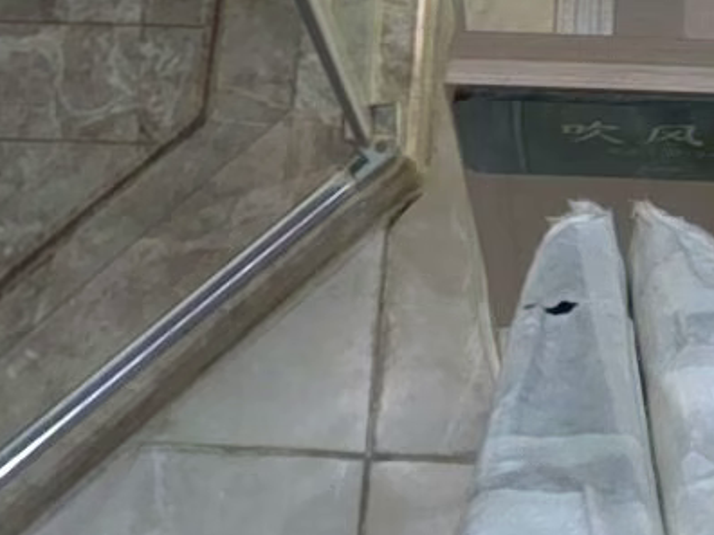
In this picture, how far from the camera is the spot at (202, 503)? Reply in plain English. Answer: The distance from the camera to the spot at (202, 503) comes out to 69.0 cm.
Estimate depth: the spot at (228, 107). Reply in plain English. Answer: The camera is separated from the spot at (228, 107) by 74.8 cm.
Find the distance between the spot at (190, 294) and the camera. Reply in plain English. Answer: Looking through the camera, the spot at (190, 294) is about 69.3 cm away.
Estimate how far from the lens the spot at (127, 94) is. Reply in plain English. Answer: The distance from the camera to the spot at (127, 94) is 75.8 cm.
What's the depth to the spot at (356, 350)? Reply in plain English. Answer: From the viewpoint of this photo, the spot at (356, 350) is 70.6 cm away.
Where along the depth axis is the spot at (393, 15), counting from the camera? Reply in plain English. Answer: The image puts the spot at (393, 15) at a depth of 72.8 cm.
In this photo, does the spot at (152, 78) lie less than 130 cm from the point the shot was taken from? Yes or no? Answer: yes
